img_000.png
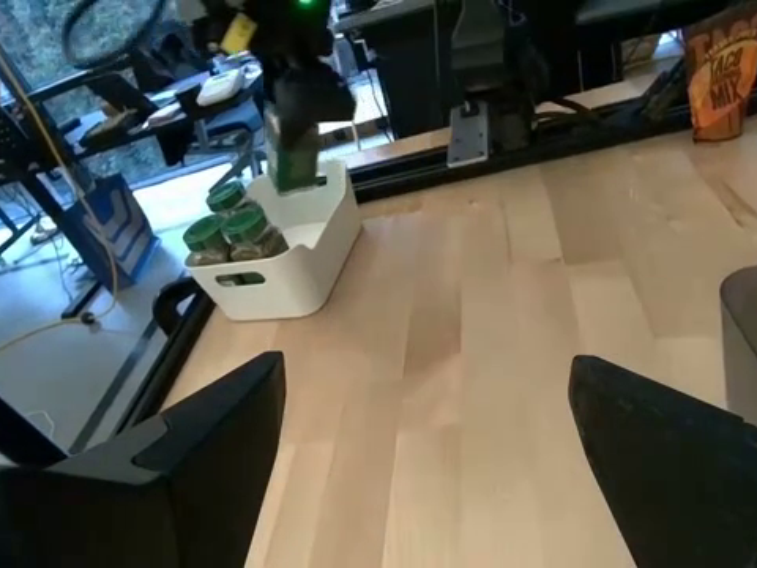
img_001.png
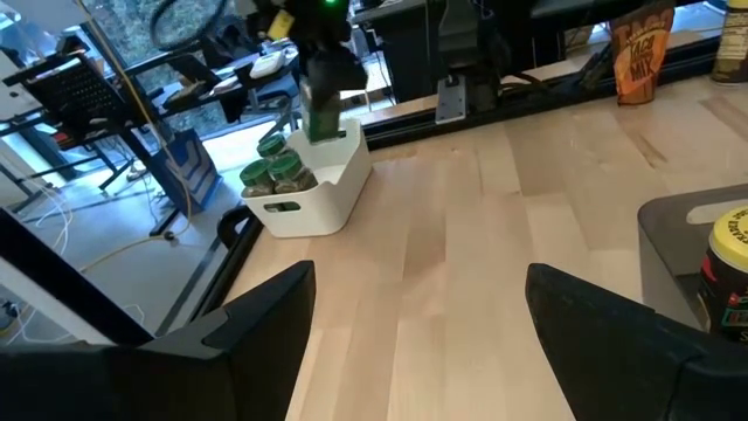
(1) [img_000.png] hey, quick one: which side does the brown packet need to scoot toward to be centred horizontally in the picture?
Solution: left
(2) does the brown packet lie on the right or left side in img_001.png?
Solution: right
